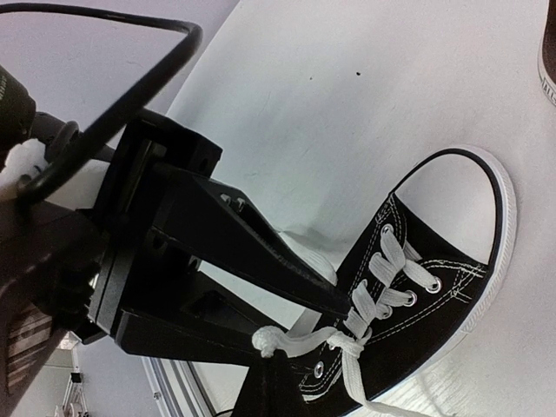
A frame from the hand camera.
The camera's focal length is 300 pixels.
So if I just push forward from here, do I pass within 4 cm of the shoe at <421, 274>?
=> nope
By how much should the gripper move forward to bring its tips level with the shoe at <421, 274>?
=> approximately 4.8 cm
